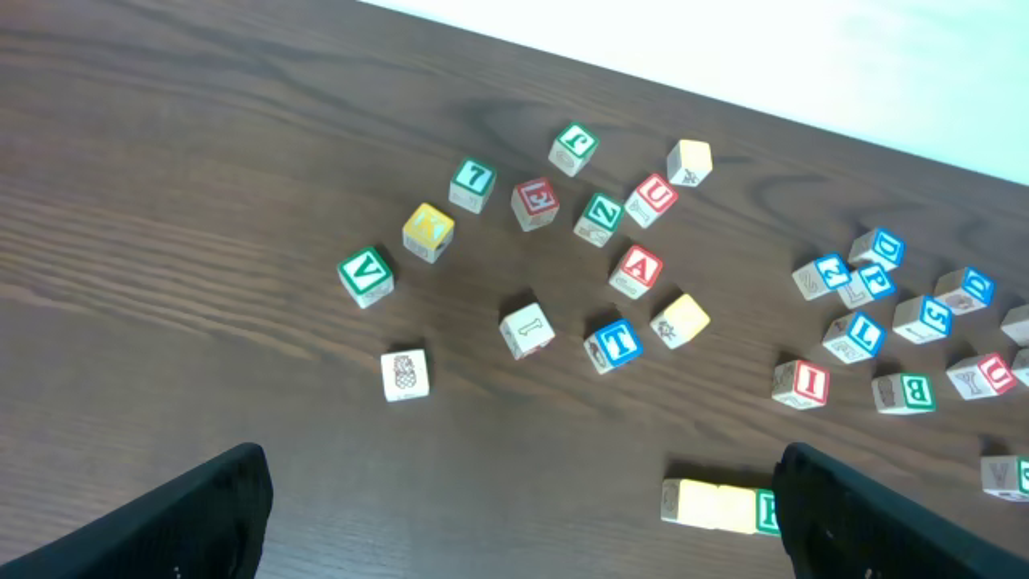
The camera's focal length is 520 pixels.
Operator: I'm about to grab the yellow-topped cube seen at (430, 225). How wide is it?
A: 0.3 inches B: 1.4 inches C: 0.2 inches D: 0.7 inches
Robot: B
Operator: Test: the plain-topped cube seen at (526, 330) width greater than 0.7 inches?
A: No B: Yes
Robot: B
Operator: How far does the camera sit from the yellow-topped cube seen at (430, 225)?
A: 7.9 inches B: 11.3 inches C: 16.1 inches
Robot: C
